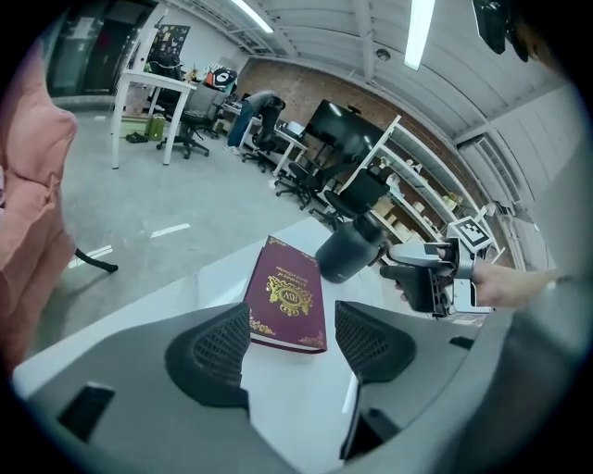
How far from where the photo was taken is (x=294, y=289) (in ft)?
0.873

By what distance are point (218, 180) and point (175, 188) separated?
0.518m

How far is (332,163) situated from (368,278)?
252.9 cm

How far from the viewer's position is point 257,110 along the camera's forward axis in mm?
1949

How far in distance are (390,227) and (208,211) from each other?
8.237 ft

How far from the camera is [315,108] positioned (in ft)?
8.145

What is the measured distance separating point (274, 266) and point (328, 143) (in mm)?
2669

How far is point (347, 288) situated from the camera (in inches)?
17.80

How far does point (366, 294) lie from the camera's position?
0.484 m

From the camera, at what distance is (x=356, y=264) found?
0.361 meters

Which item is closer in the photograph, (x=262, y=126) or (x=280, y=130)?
(x=262, y=126)

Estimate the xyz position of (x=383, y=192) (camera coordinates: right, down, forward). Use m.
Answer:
(1.259, -0.586, 1.755)

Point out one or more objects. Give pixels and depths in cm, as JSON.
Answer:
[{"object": "book", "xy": [286, 296], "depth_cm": 24.4}]

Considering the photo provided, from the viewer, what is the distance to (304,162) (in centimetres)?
277.6

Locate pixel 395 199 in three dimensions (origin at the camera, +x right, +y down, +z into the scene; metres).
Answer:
(1.855, -0.624, 2.222)

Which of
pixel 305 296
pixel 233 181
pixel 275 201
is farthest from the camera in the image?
pixel 275 201

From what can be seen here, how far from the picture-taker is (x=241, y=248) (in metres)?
0.937

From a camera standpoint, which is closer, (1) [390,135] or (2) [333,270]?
(2) [333,270]
